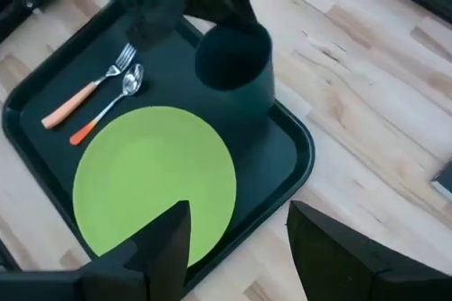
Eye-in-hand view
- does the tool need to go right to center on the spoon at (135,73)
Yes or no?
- no
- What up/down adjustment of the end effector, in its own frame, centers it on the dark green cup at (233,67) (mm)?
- up: 42 mm
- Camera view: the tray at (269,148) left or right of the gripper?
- right
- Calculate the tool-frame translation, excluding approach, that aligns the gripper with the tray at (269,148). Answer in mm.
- right: 72 mm; down: 74 mm
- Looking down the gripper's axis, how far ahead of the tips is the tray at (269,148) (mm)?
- roughly 316 mm
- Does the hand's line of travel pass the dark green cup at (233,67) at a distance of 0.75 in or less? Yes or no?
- no
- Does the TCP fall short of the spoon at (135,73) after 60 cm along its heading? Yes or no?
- no
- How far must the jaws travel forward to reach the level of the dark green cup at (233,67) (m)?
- roughly 0.269 m
